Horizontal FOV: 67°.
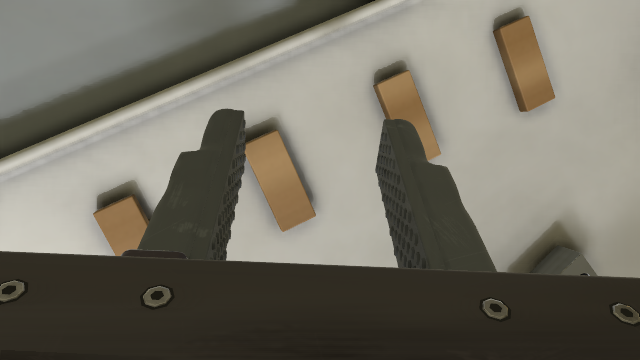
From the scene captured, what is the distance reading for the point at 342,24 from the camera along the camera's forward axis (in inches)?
8.48

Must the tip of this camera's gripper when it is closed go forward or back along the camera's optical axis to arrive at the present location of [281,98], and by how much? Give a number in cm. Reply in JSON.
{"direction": "forward", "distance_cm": 6.2}

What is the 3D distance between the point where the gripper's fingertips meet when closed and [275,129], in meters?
0.066

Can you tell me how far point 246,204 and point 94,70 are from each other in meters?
0.089

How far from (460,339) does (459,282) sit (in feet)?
0.038

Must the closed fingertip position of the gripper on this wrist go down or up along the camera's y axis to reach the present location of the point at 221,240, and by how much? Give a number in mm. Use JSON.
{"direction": "down", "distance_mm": 28}

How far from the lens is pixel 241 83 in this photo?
0.220 meters

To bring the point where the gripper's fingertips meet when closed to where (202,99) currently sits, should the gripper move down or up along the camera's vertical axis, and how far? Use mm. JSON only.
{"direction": "up", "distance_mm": 23}

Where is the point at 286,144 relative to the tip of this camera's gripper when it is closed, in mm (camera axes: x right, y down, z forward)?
(-13, -3, 65)

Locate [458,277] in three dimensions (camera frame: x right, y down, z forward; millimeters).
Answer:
(23, 16, 78)

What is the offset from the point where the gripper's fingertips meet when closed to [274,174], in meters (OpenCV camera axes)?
(-0.018, 0.011, 0.058)

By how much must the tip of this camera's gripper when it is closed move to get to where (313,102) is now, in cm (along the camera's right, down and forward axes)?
(-0.1, -2.3, 6.6)

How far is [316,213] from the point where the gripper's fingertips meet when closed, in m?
0.078

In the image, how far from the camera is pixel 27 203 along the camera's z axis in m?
0.206

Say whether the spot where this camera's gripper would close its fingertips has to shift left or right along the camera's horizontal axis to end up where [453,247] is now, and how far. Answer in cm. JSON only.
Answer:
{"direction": "right", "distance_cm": 3.1}

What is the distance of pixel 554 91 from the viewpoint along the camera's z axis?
0.845 feet

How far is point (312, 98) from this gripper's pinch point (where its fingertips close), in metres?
0.070

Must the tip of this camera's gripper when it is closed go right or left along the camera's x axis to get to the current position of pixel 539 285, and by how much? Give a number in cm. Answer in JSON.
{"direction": "right", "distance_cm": 3.8}

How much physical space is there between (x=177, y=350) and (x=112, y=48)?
184 mm

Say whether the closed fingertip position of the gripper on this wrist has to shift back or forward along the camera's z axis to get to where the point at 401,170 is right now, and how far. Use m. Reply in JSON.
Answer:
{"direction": "back", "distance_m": 0.032}
